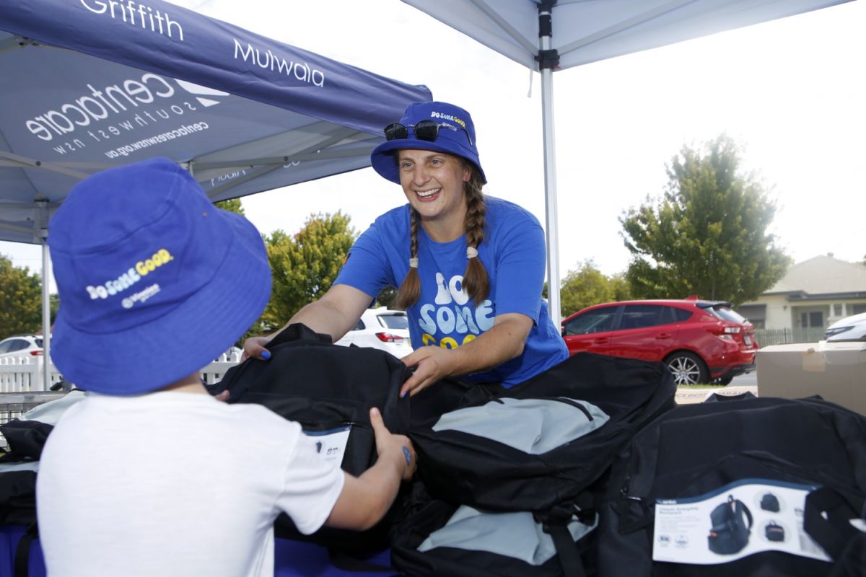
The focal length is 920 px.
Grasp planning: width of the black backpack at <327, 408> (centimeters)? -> 30.5 centimeters.
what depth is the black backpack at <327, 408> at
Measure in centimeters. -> 149.2 centimeters.
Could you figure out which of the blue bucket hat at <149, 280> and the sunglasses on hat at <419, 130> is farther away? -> The sunglasses on hat.
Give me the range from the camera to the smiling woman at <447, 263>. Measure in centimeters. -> 189.3 centimeters.
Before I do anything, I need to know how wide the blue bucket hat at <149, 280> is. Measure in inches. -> 11.3 inches.
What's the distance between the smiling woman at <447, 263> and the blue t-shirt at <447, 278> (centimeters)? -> 3.2 centimeters.
